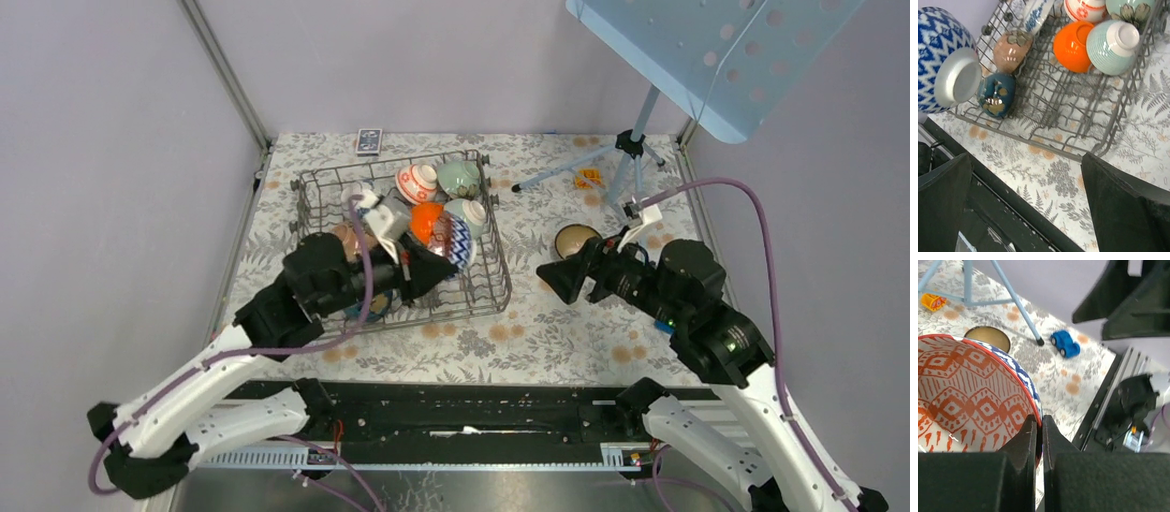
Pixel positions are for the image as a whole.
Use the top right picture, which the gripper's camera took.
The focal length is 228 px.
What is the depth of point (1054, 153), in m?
0.499
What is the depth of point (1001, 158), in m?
0.569
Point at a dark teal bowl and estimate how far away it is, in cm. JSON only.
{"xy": [996, 95], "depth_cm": 52.5}
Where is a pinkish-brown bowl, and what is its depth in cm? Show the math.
Location: (1012, 50)
Edges: (996, 42), (1024, 57)
Apparent size = √((1024 − 996)² + (57 − 42)²) = 32 px
Actual size ≈ 8.2 cm
Distance from the camera = focal length × actual size / apparent size = 228 × 8.2 / 32 = 58.4 cm
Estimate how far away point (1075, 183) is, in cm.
45.3
